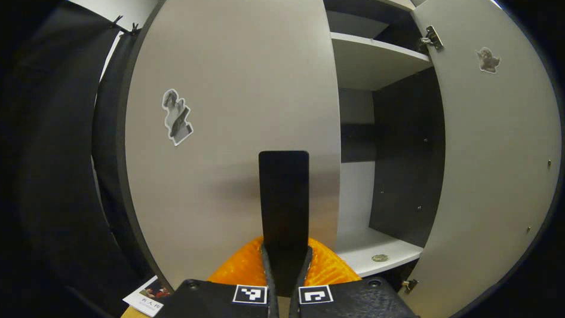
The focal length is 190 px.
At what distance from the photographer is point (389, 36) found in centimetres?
32.2

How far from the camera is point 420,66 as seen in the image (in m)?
0.26

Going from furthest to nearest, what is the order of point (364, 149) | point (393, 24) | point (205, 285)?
1. point (364, 149)
2. point (393, 24)
3. point (205, 285)

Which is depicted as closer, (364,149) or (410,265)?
(410,265)

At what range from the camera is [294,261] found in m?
0.12

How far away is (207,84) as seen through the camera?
18.6 centimetres

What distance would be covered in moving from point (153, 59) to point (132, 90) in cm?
5.3

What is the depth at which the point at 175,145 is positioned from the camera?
0.19m

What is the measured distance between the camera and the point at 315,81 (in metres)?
0.19

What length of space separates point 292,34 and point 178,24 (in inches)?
6.53

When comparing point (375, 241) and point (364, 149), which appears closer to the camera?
point (375, 241)

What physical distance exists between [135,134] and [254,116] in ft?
0.50

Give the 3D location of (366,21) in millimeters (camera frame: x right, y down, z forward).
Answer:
(197, -367, 308)

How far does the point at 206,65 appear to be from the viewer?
0.18 metres

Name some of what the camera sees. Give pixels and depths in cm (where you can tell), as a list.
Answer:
- hinge (431, 40)
- picture sticker (177, 117): 18.6 cm
- shelf (373, 57): 26.8 cm

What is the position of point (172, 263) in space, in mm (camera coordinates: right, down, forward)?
(-158, 171, 203)

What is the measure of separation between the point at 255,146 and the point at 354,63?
0.897 feet

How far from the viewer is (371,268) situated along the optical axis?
26.9cm
